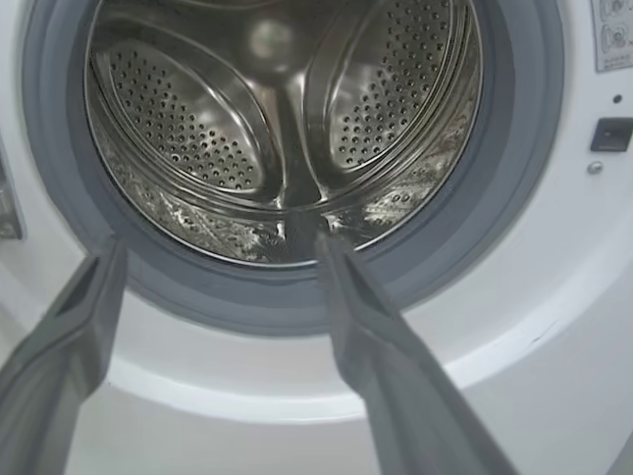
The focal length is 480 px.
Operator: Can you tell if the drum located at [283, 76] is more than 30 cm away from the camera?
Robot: Yes.
